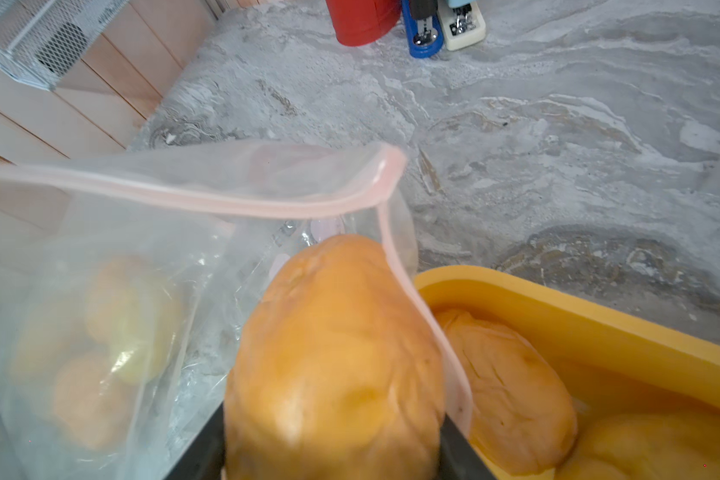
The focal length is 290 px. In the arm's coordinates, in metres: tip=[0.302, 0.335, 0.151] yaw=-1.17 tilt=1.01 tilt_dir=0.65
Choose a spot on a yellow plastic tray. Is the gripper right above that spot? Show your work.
Yellow plastic tray: at (584, 335)
Where the gripper would land: (330, 405)
Offset right in the picture ≈ 0.101 m
Offset up in the picture ≈ 0.029 m
Picture right, in the arm's axes = (cos(yaw), sin(yaw)) = (cos(-1.17), sin(-1.17)) = (0.390, -0.921)
Picture up, in the arm's axes = (-sin(yaw), cos(yaw)) = (0.921, 0.390)
Move = offset right × picture right + offset up × picture up = 0.101 × (0.390, -0.921) + 0.029 × (0.921, 0.390) = (0.066, -0.082) m
New position = tip + move = (0.302, 0.335) + (0.066, -0.082) = (0.368, 0.253) m
Distance to move = √(0.066² + (-0.082)²) = 0.105 m
Lined up (within 0.02 m)? 0.105 ≥ 0.02, so no
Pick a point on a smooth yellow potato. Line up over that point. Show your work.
Smooth yellow potato: at (335, 403)
Where the gripper would land: (330, 405)
Offset right in the picture ≈ 0.013 m
Offset up in the picture ≈ 0.000 m
Picture right, in the arm's axes = (cos(yaw), sin(yaw)) = (cos(-1.17), sin(-1.17)) = (0.390, -0.921)
Picture up, in the arm's axes = (-sin(yaw), cos(yaw)) = (0.921, 0.390)
Move = offset right × picture right + offset up × picture up = 0.013 × (0.390, -0.921) + 0.000 × (0.921, 0.390) = (0.005, -0.012) m
New position = tip + move = (0.302, 0.335) + (0.005, -0.012) = (0.307, 0.323) m
Distance to move = √(0.005² + (-0.012)²) = 0.013 m
Lined up before moving (within 0.02 m)? 0.013 < 0.02, so yes
